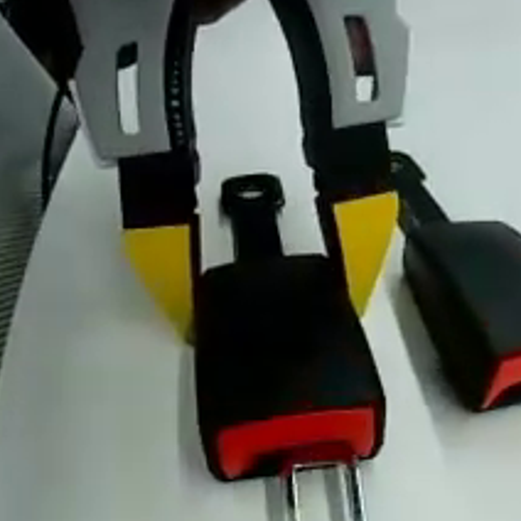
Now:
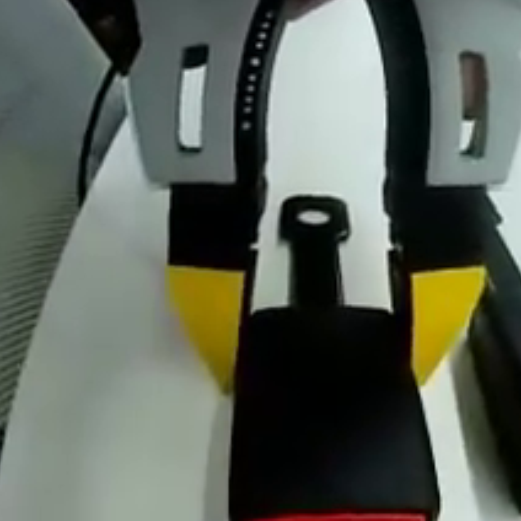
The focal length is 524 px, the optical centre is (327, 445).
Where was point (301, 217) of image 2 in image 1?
[240, 194]
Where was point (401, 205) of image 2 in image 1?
[318, 153]
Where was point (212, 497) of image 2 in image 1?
[185, 435]
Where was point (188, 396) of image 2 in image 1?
[154, 351]
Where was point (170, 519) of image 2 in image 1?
[147, 455]
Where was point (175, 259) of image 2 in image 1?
[129, 224]
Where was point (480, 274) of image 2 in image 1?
[394, 198]
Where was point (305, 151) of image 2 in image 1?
[241, 140]
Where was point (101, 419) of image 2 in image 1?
[77, 380]
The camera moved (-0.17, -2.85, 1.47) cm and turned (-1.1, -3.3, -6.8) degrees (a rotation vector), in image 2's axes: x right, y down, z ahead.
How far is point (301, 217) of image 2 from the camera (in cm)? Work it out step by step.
In image 1: (240, 194)
Lens distortion: too large to triangulate
Depth ~ 19.9 cm
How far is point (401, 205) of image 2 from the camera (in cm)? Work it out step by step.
In image 1: (318, 153)
Lens distortion: too large to triangulate
Depth ~ 12.3 cm
